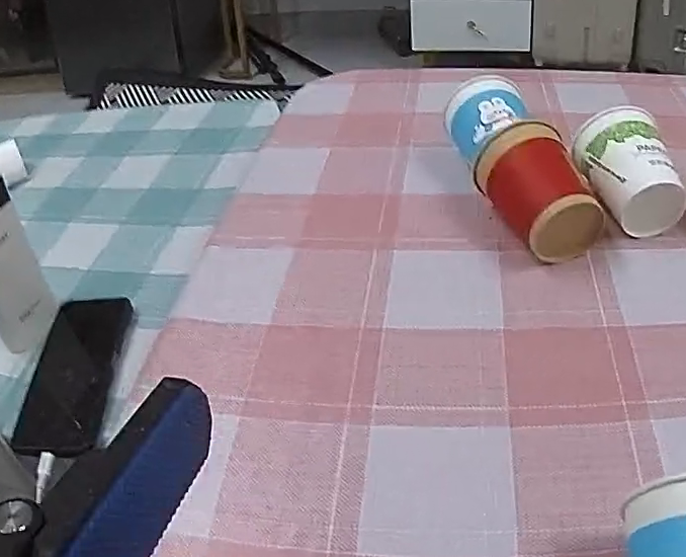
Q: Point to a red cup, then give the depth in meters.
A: (540, 203), 0.384 metres
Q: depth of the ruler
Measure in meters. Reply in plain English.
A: I can't answer that: there isn't a ruler in the photo.
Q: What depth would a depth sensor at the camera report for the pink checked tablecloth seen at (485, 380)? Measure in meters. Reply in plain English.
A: Measured from the camera, the pink checked tablecloth seen at (485, 380) is 0.341 metres away.
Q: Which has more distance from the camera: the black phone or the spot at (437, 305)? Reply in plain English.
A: In terms of distance to the camera, between the spot at (437, 305) and the black phone the larger belongs to the black phone.
